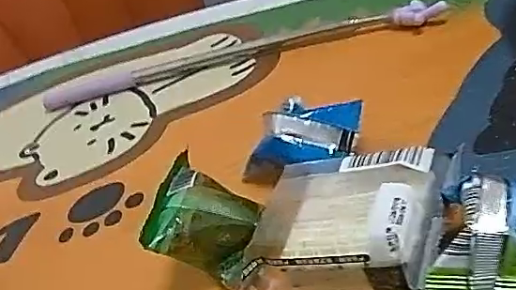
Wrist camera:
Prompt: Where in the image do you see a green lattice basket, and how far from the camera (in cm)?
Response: I don't see any green lattice basket in this image.

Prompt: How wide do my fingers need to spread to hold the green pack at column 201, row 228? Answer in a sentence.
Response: That'd be about 4.1cm.

